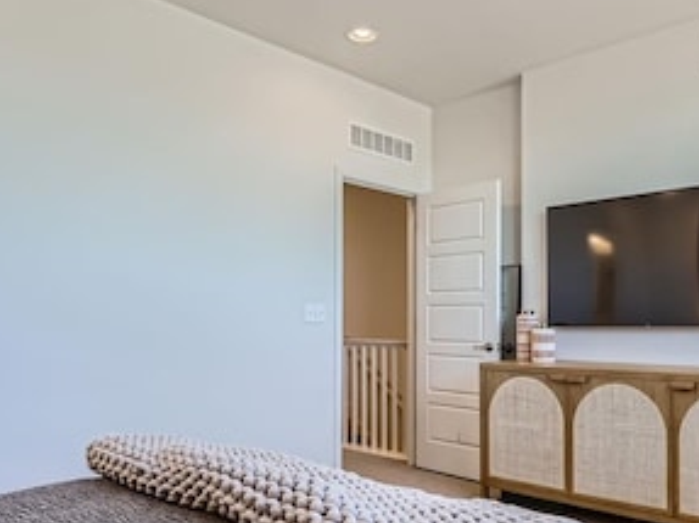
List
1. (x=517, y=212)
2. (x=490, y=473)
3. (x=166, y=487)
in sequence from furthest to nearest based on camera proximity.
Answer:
(x=517, y=212) → (x=490, y=473) → (x=166, y=487)

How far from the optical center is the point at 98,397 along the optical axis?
3.06 m

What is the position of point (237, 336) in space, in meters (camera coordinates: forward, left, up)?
(3.56, 0.58, -0.43)

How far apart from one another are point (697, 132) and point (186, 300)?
2.79 m

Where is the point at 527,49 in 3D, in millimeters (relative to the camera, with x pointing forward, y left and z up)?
(3705, -1052, 1208)

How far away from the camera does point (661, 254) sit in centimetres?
316

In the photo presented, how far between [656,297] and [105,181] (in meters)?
2.77

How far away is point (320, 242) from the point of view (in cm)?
397

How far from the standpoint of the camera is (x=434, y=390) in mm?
4328

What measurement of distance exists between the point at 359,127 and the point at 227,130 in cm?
96

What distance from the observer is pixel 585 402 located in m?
3.01

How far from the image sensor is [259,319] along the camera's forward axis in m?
3.66

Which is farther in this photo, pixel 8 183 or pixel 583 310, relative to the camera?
pixel 583 310

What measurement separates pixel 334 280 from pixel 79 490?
2493 millimetres

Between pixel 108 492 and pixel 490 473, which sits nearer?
pixel 108 492

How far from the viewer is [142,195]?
10.8 feet

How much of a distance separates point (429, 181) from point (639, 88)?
1.64 meters

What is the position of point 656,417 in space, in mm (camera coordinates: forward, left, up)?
(2745, -1439, -729)

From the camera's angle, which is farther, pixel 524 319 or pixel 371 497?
pixel 524 319

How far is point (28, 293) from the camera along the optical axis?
2926 mm

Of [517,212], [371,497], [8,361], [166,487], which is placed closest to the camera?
[371,497]

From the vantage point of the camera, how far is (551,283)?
365 cm

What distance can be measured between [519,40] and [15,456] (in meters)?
3.20
